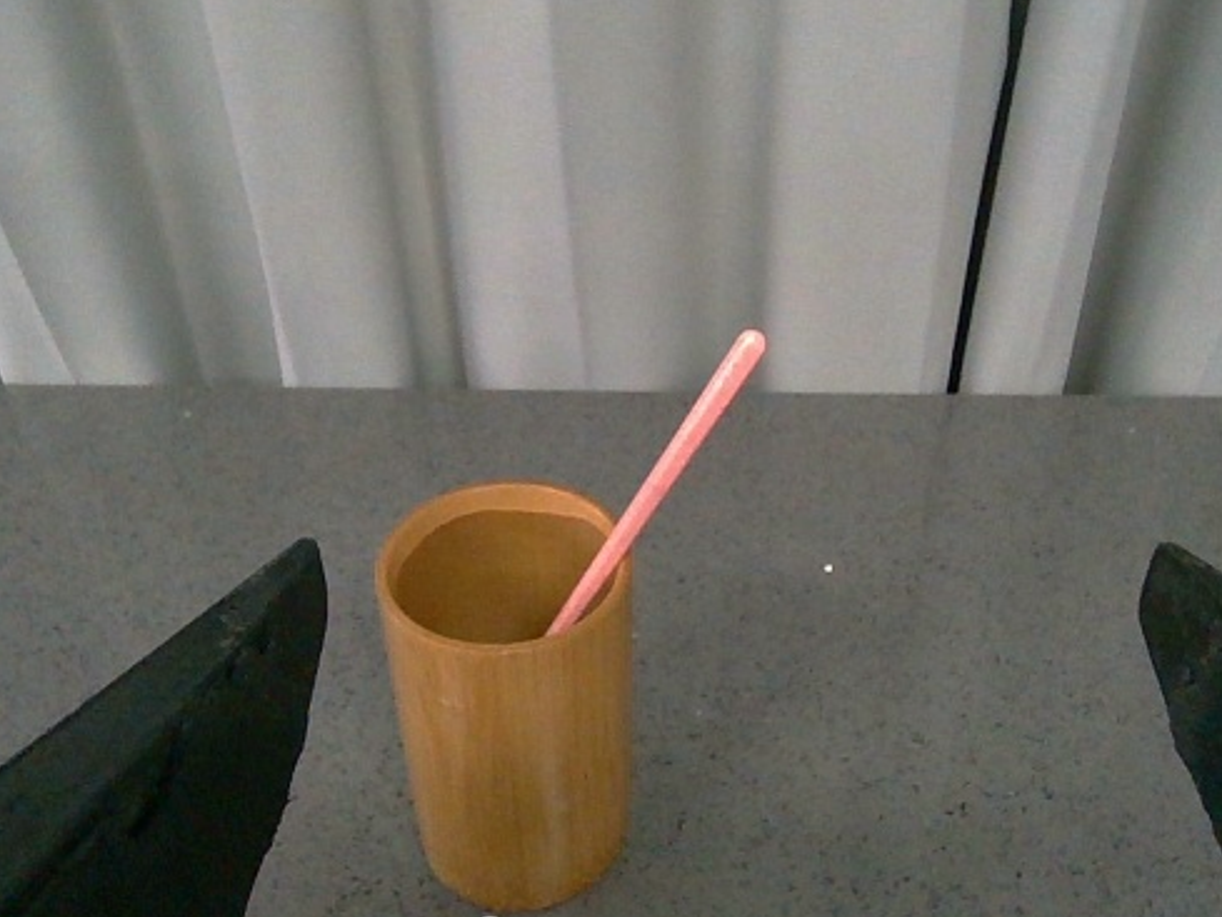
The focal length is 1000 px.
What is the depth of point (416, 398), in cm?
64.2
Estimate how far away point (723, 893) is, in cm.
35.3
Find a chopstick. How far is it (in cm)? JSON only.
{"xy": [660, 480], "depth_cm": 29.8}
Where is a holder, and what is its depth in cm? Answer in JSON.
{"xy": [506, 710], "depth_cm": 29.5}
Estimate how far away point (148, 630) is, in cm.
46.8
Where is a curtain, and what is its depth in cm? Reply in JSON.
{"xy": [583, 61], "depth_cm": 52.8}
